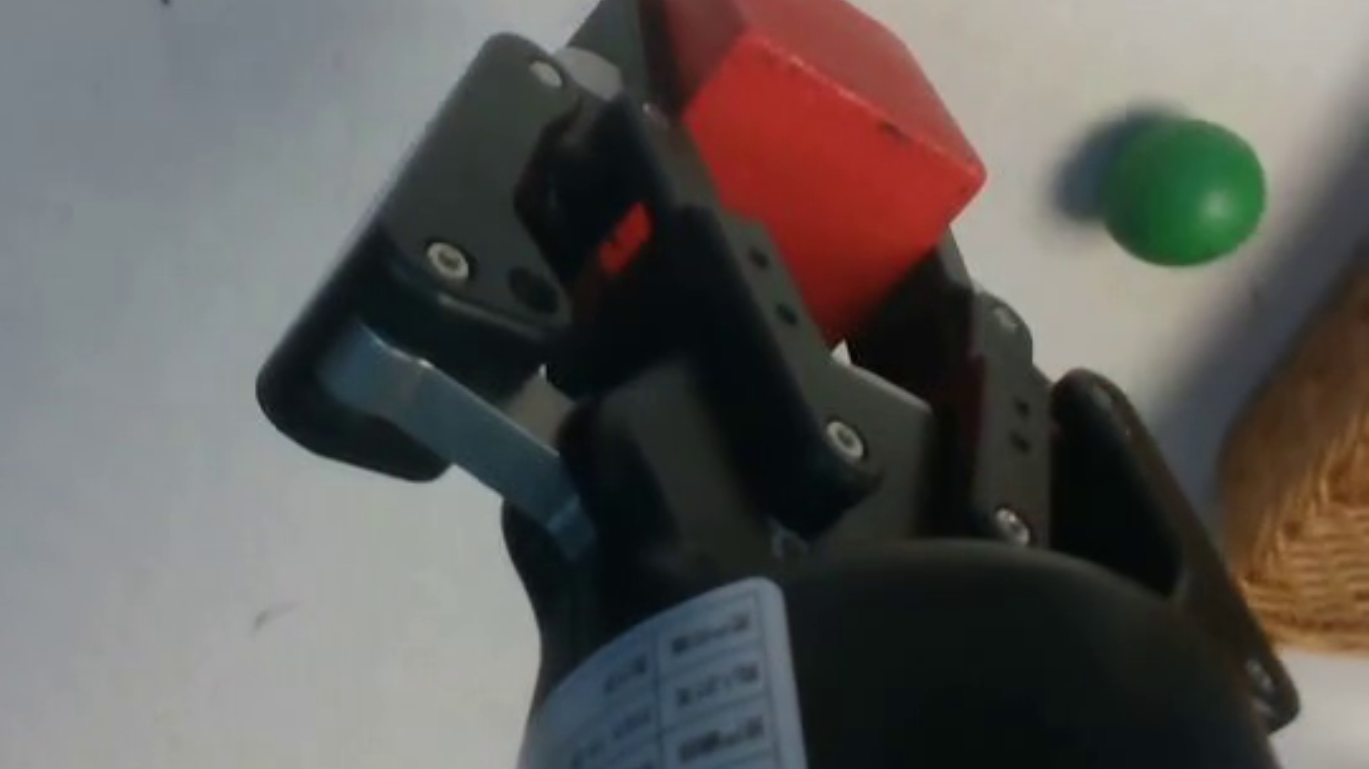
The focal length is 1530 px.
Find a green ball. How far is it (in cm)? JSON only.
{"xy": [1183, 185], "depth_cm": 42.7}
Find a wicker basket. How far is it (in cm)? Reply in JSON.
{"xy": [1299, 476], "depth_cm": 48.6}
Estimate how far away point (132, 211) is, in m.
0.400
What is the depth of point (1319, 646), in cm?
54.3
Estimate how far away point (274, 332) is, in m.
0.434
